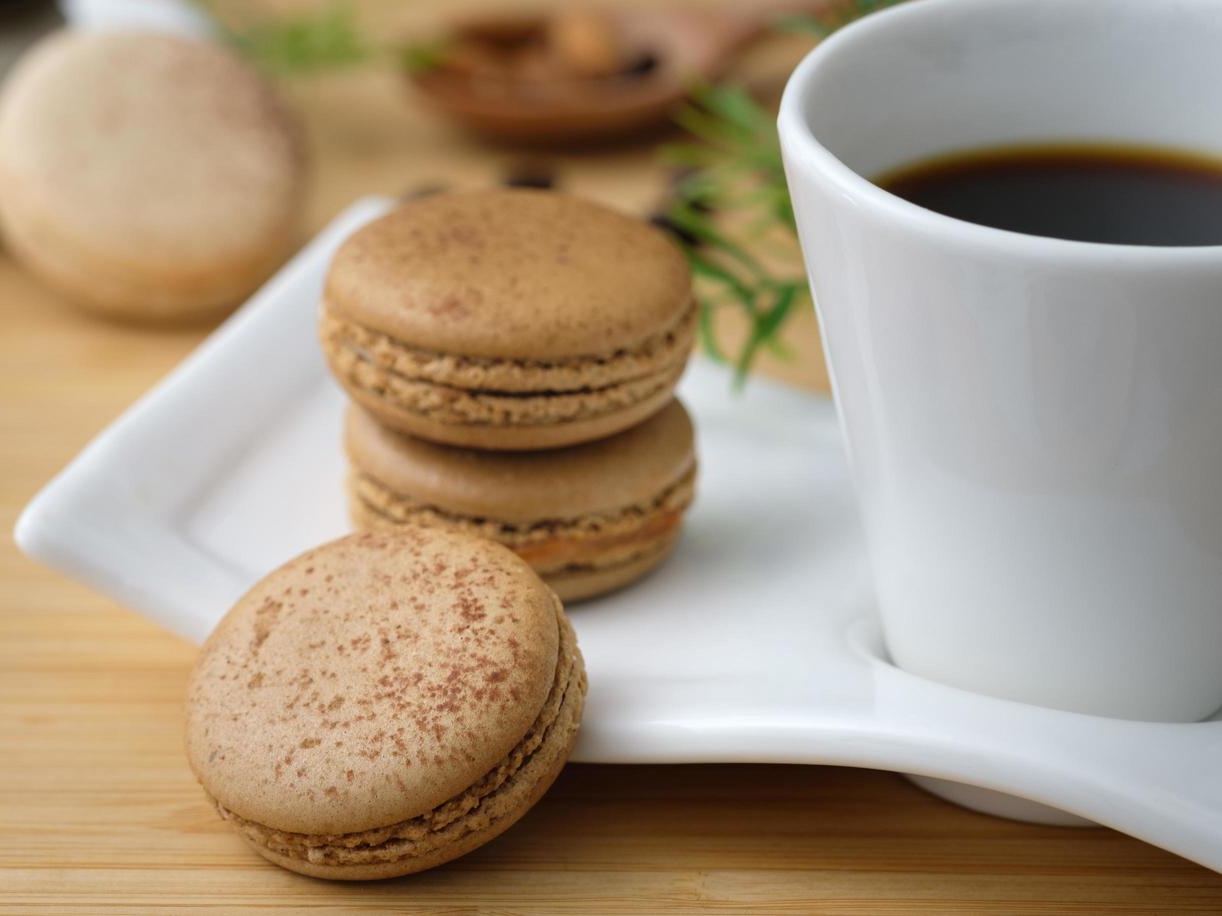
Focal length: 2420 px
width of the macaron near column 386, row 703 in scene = 45 mm
